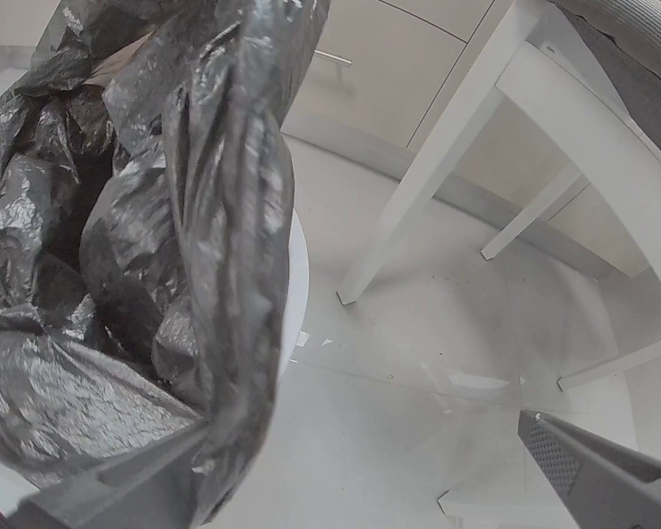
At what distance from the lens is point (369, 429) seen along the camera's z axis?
1.148 feet

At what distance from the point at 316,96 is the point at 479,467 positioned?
2.224 feet

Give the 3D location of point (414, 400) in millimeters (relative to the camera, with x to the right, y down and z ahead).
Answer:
(119, 199, 386)

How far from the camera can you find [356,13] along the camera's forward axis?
1.188 feet

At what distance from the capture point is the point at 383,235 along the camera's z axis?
321mm

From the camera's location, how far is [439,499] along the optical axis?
0.306 meters

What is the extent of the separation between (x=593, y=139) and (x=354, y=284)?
327 mm

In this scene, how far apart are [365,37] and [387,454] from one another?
61.2 centimetres

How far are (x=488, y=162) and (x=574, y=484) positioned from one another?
1.902 ft

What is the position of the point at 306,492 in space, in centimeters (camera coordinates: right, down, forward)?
(-3.6, 26.6, 28.9)

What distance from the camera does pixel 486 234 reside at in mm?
650

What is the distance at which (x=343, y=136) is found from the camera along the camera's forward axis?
0.603 m

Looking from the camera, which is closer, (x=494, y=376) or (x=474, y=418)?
(x=474, y=418)

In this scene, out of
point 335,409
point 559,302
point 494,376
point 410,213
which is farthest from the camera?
point 559,302

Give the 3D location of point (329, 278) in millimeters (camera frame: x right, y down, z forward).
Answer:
(-2, 22, 465)

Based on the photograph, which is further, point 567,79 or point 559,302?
point 559,302

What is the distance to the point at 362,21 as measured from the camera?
37.1 cm

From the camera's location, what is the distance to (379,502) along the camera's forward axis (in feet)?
0.973

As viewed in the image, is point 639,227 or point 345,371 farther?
point 345,371

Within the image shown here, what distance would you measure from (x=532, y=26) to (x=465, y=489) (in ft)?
1.712

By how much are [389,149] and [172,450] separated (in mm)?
634

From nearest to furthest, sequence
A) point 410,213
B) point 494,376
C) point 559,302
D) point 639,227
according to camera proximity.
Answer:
point 639,227 → point 410,213 → point 494,376 → point 559,302

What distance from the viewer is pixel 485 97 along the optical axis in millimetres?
176
